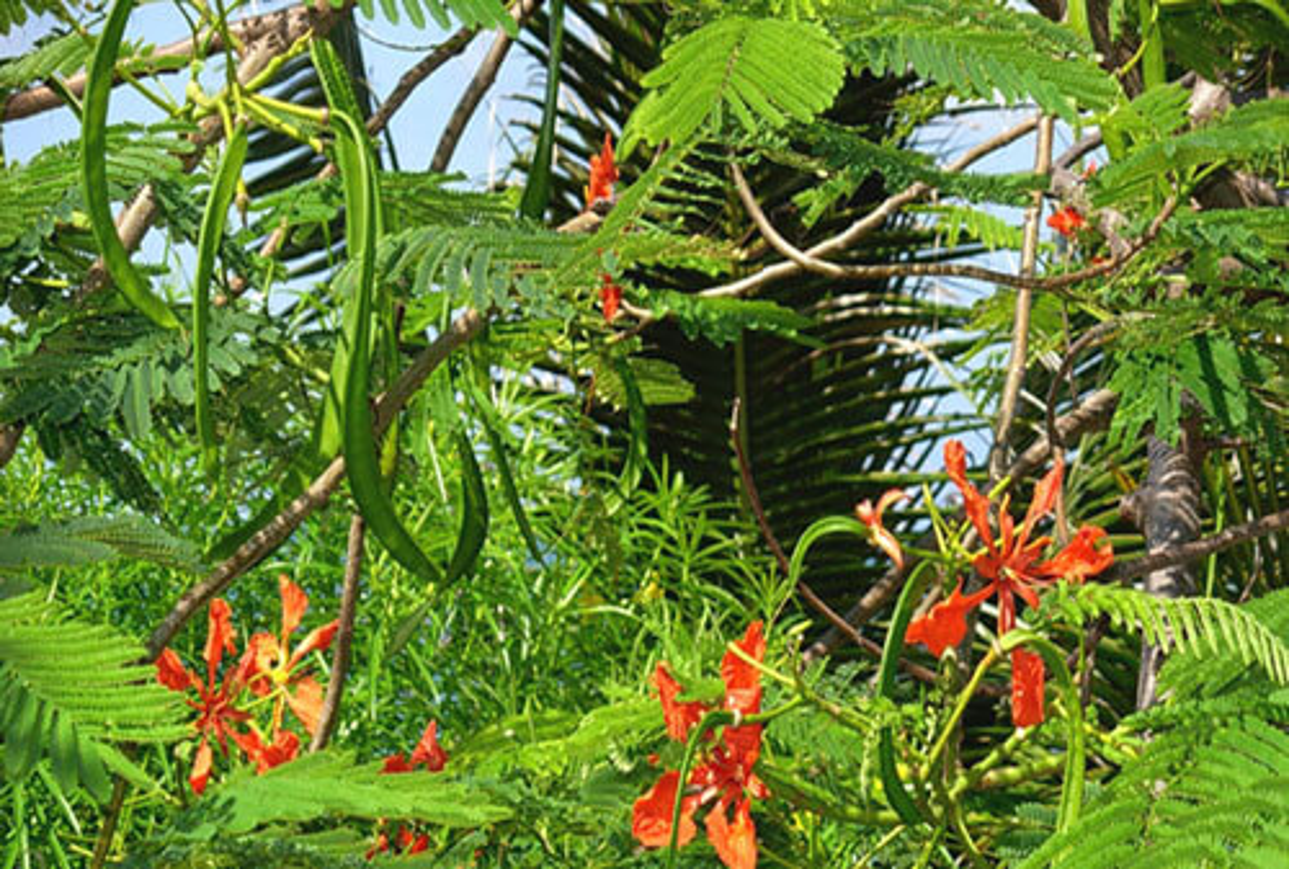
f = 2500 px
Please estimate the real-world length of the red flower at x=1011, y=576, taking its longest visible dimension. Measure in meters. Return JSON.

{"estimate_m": 0.12}

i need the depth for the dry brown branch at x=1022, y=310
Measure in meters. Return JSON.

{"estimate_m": 1.77}

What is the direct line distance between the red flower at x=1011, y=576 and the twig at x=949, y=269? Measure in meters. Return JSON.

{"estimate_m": 0.29}

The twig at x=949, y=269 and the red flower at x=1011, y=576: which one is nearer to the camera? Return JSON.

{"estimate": "red flower"}

